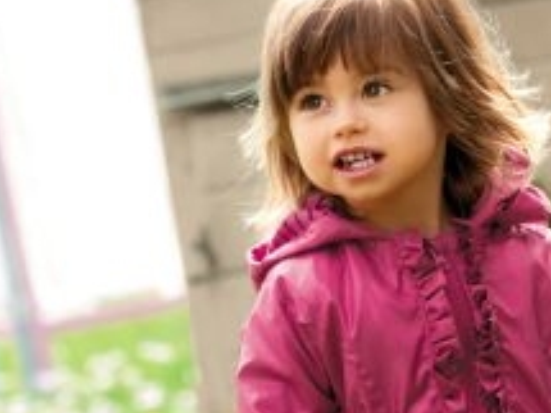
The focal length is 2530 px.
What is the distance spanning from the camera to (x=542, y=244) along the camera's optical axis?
113 inches

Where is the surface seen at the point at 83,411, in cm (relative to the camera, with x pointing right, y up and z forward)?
(-63, -67, 834)

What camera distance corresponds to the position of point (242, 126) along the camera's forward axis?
480 cm

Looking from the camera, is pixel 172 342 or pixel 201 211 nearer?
pixel 201 211

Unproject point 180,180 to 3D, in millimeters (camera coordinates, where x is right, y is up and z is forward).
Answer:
(-182, 49, 4887)

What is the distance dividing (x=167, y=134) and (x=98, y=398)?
12.3 feet

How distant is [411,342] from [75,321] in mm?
6253

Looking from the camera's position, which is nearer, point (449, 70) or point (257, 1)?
point (449, 70)

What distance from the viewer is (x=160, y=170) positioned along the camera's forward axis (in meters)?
8.73

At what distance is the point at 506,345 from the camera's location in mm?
2763

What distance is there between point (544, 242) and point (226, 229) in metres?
2.01

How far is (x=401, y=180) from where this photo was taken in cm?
278

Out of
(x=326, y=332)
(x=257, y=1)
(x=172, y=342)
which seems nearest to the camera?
(x=326, y=332)

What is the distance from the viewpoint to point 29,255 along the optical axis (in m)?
9.10

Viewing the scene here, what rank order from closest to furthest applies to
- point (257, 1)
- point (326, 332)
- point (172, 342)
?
point (326, 332) < point (257, 1) < point (172, 342)

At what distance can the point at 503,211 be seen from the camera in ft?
9.36

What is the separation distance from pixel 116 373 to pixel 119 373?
0.01 metres

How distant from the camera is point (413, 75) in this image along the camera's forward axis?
2803mm

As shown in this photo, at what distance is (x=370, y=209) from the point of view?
2.84m

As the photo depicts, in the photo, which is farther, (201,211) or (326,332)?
(201,211)

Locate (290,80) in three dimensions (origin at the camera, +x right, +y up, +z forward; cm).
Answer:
(2, 14, 280)

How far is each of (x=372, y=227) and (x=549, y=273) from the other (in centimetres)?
21

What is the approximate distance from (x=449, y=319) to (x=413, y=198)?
0.54ft
